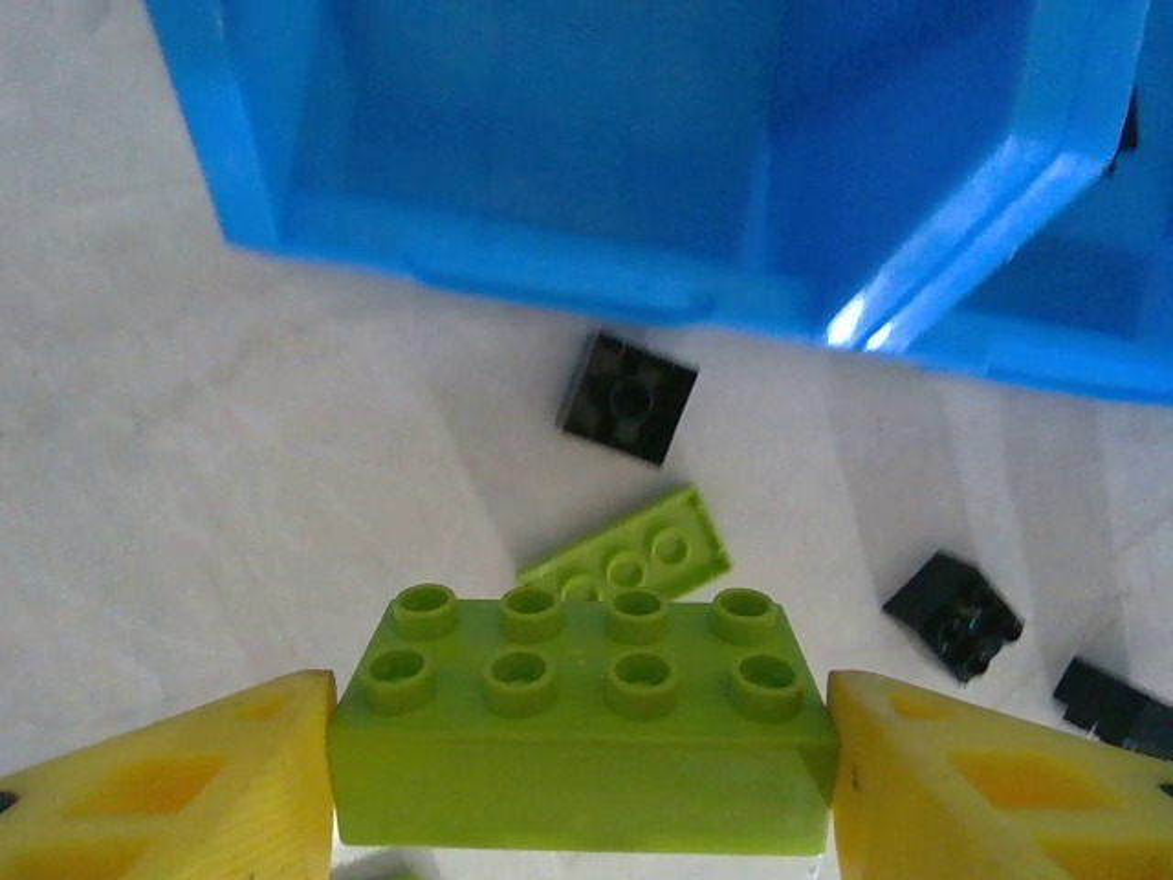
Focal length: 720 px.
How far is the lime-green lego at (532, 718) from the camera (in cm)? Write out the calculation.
Real size ≈ 5.9 cm
Edge pixels: (334, 715), (829, 724)
Size in the image = sqrt((829 - 334)^2 + (724 - 715)^2) = 495 px
Depth = focal length * real size / size in the image = 720 * 5.9 / 495 = 8.6 cm
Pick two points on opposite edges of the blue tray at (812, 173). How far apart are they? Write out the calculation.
Real size ≈ 16.5 cm
Edge pixels: (208, 176), (1098, 176)
Size in the image = 1098 - 208 = 890 px
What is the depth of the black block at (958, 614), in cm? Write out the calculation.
Real size ≈ 2.9 cm
Edge pixels: (928, 645), (988, 584)
Size in the image = sqrt((988 - 928)^2 + (645 - 584)^2) = 86 px
Depth = focal length * real size / size in the image = 720 * 2.9 / 86 = 24.3 cm
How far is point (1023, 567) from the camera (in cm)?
26.6
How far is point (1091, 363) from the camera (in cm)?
19.7
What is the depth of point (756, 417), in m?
0.24
